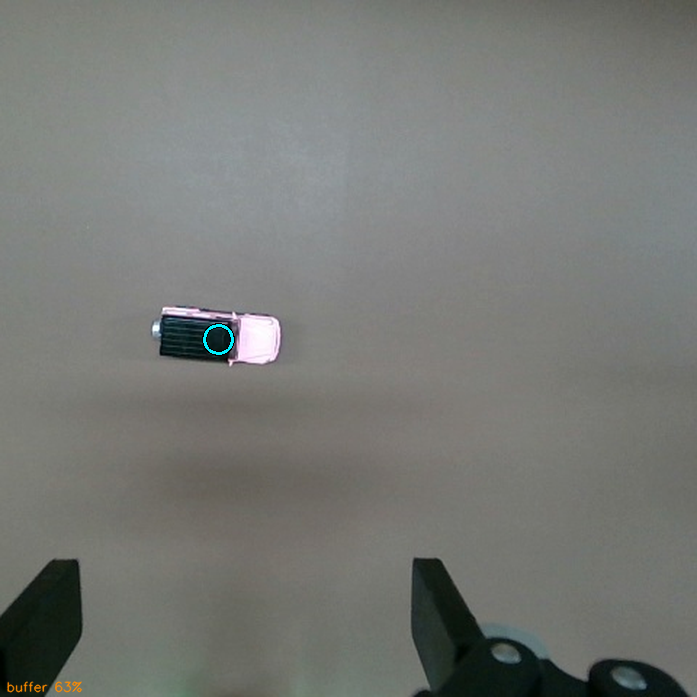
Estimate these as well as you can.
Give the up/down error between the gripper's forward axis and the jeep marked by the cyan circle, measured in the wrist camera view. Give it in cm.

4 cm up

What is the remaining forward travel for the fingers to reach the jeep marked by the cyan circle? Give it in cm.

roughly 41 cm

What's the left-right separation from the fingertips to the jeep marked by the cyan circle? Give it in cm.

6 cm to the left

